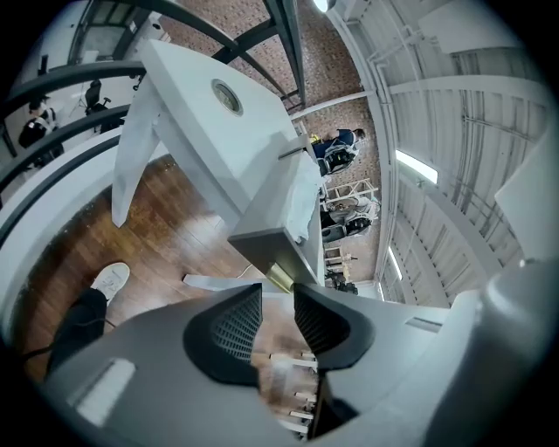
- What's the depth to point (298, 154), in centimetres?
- 21.3 centimetres
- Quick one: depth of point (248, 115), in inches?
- 7.2 inches
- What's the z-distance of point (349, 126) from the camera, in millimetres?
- 2492 millimetres
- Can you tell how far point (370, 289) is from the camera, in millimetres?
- 4925 millimetres
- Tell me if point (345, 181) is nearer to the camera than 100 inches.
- No
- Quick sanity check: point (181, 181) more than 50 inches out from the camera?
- No
